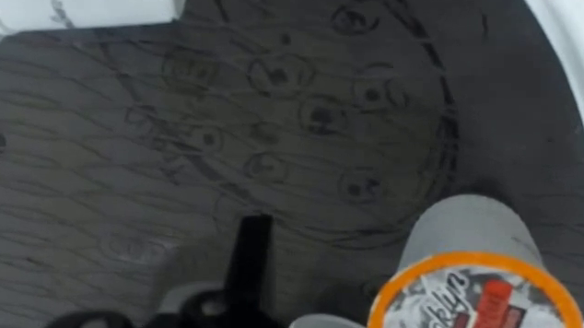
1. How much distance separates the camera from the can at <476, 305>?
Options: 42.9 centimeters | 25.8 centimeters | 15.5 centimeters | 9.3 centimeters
15.5 centimeters
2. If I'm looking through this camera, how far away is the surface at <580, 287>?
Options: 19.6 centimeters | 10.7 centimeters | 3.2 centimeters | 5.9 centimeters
19.6 centimeters
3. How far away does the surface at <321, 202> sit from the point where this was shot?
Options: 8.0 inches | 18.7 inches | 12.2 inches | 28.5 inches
8.0 inches
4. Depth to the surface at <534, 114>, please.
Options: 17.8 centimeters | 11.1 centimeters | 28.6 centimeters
17.8 centimeters
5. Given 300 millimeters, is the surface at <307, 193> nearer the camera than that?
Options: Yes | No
Yes
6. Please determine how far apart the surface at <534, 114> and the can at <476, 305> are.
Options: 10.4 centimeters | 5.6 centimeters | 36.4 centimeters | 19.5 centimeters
5.6 centimeters
